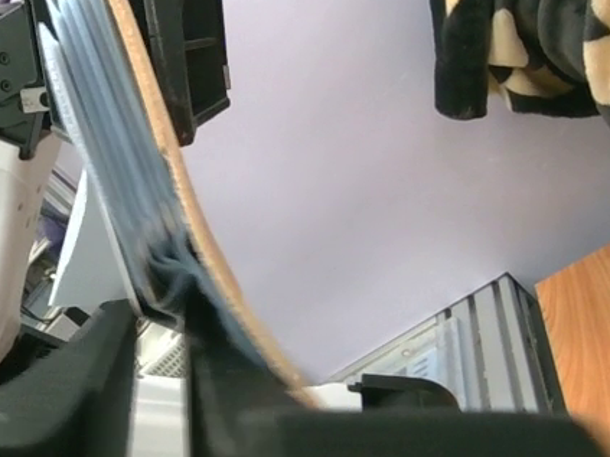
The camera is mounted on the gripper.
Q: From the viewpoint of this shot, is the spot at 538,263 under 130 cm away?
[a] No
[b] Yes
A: b
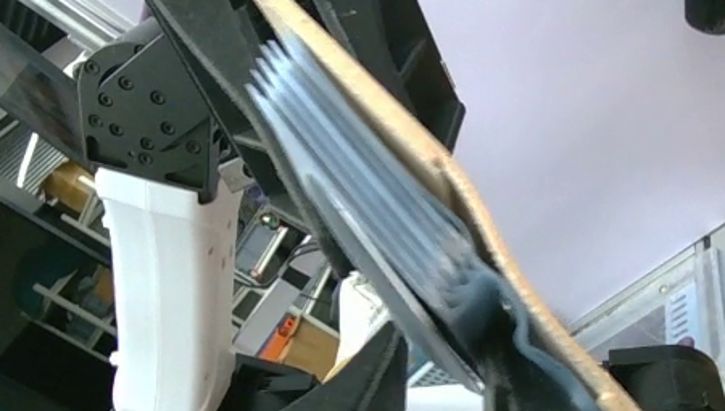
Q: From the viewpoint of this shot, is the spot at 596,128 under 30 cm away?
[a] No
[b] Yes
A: a
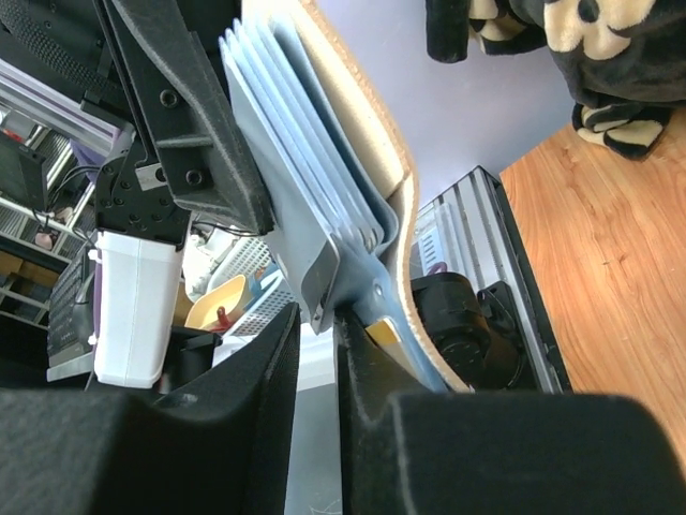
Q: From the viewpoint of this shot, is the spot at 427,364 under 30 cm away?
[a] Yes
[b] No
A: a
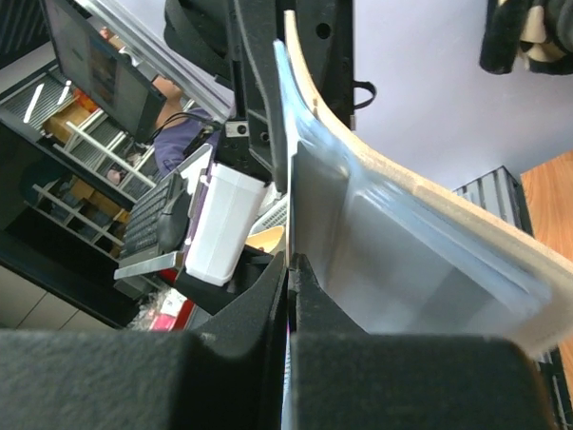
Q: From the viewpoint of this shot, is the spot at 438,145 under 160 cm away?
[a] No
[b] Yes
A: b
